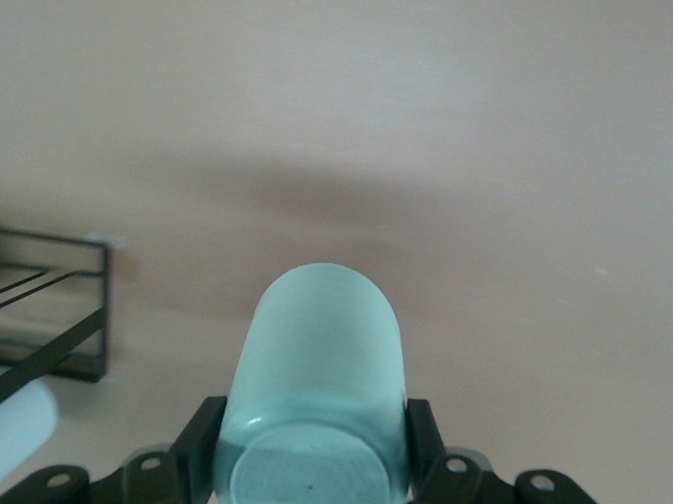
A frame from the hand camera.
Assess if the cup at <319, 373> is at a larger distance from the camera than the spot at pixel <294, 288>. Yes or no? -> no
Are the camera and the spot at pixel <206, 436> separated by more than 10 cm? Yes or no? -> yes
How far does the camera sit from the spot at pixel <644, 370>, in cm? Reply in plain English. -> Roughly 41.5 cm from the viewpoint.
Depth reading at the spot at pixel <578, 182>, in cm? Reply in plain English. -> Approximately 37.3 cm.
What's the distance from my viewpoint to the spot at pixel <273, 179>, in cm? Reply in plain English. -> About 37.8 cm from the camera.
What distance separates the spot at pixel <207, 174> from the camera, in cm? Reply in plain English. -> Close to 37.8 cm.
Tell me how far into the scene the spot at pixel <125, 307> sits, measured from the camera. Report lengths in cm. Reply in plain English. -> Looks like 40.9 cm.
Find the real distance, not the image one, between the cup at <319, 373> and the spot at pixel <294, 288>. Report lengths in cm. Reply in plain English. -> Around 6.4 cm.
